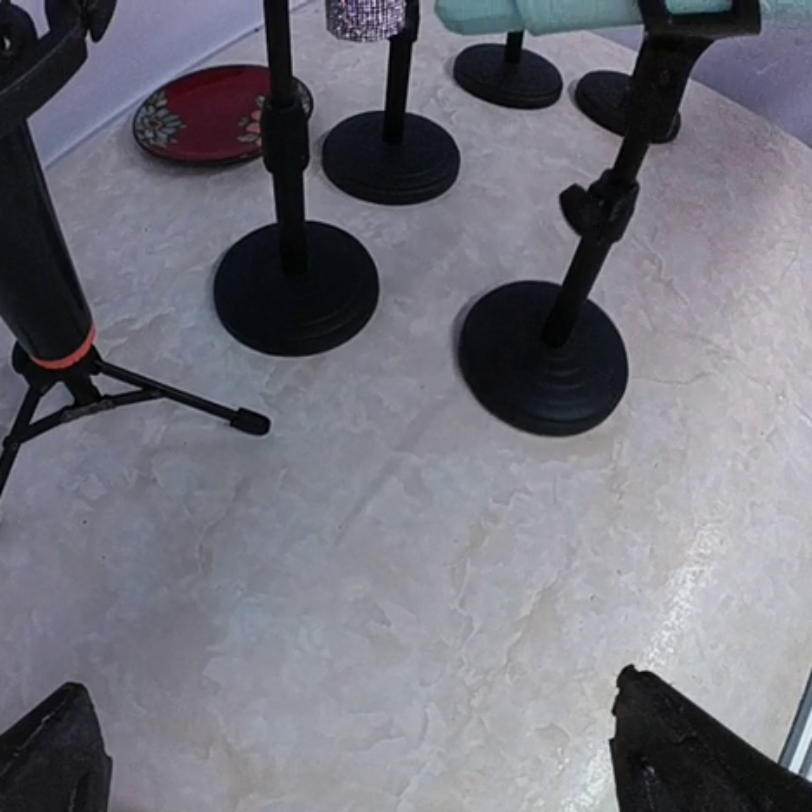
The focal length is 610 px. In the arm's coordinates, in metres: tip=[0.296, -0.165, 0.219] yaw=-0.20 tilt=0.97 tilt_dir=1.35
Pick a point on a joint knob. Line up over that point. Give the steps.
Joint knob: pixel (596, 199)
Where the gripper would land: (351, 727)
Gap right in the image: about 0.114 m
Gap up in the image: about 0.203 m
Image right, in the arm's axes = (cos(yaw), sin(yaw)) = (cos(-0.20), sin(-0.20)) = (0.980, -0.199)
Image up, in the arm's axes = (-sin(yaw), cos(yaw)) = (0.199, 0.980)
Move = gap right * image right + gap up * image up = 0.114 * (0.980, -0.199) + 0.203 * (0.199, 0.980) = (0.152, 0.176) m
New position = tip + move = (0.296, -0.165) + (0.152, 0.176) = (0.448, 0.011) m
Length of the move = sqrt(0.152^2 + 0.176^2) = 0.233 m
Already lined up (within 0.02 m)? 0.233 >= 0.02, so no
